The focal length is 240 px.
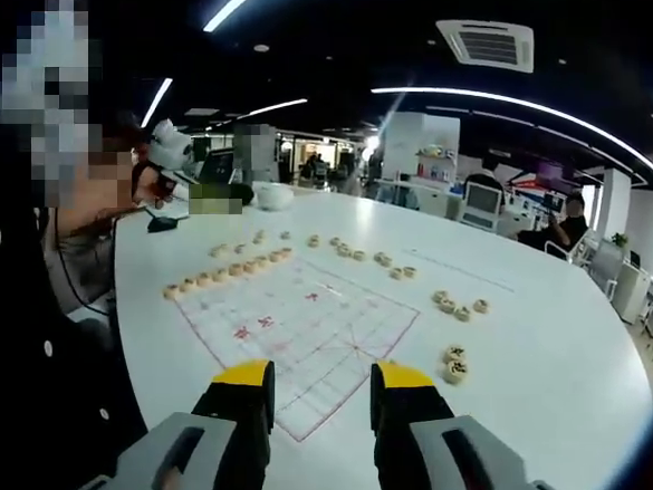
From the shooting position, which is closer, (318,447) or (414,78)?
(318,447)

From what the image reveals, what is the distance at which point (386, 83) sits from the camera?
3.399m

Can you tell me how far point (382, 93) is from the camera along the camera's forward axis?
4.037m

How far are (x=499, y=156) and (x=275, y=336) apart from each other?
612.0 cm

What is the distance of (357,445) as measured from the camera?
0.132 metres

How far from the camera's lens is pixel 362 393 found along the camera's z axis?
0.184 m

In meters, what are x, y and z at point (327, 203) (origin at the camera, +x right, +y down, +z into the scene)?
(0.005, -0.187, 1.056)

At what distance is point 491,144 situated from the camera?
4.159m

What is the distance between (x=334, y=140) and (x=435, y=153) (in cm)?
255.1

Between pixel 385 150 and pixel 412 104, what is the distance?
1281mm

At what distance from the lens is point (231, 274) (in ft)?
1.227

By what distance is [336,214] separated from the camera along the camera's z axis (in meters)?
0.847

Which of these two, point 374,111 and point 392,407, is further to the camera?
point 374,111

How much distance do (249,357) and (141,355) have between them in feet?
0.428

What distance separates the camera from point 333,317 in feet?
0.970

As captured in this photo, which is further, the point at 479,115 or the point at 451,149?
the point at 479,115

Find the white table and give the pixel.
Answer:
[539, 352]

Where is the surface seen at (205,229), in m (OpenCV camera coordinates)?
(-0.339, -0.046, 0.602)
